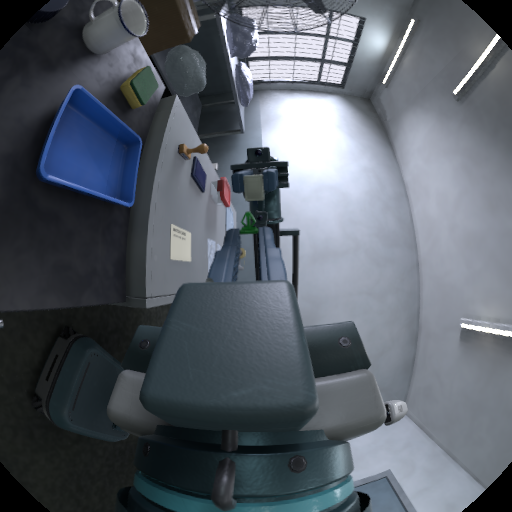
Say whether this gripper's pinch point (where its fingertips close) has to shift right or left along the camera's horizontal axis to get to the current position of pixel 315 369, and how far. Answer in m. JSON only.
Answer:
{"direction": "right", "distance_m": 0.023}

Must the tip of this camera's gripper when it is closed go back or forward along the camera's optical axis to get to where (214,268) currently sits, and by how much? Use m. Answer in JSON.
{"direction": "back", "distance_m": 0.055}

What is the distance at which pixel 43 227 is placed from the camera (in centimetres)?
13.2

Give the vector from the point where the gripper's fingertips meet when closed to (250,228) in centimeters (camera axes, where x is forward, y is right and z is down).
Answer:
(-0.9, 0.1, -0.6)

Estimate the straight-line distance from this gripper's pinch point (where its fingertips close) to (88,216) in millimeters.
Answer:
245

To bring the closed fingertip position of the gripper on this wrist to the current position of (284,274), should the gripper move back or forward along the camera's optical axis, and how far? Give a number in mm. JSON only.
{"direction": "back", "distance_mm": 62}

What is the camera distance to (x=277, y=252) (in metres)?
0.125

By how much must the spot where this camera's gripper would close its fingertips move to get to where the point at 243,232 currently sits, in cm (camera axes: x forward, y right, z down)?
(-0.9, -0.5, -0.2)

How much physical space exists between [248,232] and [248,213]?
1.5 cm

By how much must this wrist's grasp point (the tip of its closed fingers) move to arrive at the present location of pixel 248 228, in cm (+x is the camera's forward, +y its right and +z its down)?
(-0.9, -0.1, -0.6)

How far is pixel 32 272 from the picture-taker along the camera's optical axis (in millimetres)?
116

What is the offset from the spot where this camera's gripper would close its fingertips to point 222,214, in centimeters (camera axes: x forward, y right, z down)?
(76.1, -15.6, -18.3)

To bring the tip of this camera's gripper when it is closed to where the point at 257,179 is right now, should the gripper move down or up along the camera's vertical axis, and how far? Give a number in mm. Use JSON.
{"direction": "up", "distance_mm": 48}

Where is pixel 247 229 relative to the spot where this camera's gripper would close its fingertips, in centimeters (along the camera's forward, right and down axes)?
(-0.8, -0.1, -0.5)

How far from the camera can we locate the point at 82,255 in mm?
201

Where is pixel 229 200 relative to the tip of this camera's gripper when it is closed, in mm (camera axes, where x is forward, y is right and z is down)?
(644, -107, -219)

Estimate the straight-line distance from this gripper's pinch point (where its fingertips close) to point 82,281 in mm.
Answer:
243

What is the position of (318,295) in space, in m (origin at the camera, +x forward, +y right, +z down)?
(1.827, 0.606, 0.383)
